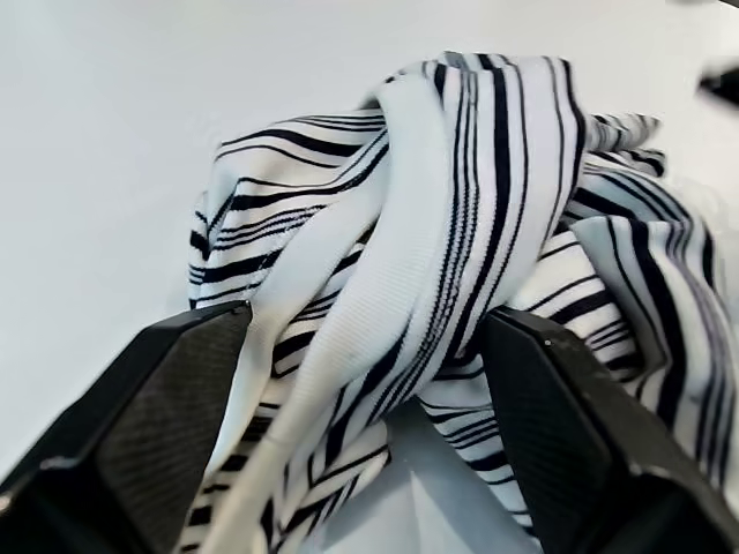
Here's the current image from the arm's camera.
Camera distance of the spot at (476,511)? Estimated at 10.6 centimetres.
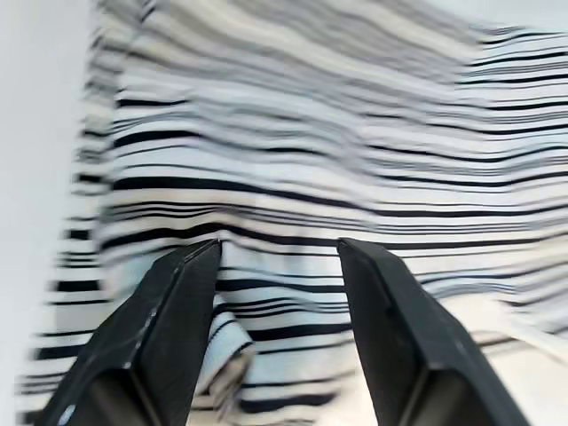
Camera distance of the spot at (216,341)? Estimated at 8.4 centimetres.
